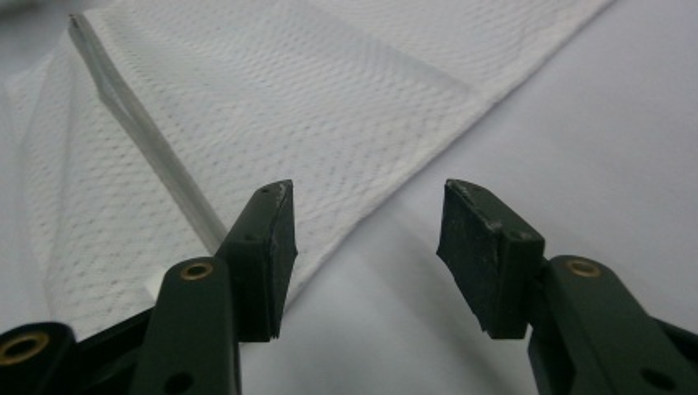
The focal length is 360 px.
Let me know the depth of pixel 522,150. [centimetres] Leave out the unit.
14.5
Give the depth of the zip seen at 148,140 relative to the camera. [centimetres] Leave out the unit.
20.4
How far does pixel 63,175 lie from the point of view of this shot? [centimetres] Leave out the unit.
20.8
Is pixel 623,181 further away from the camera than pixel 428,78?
no
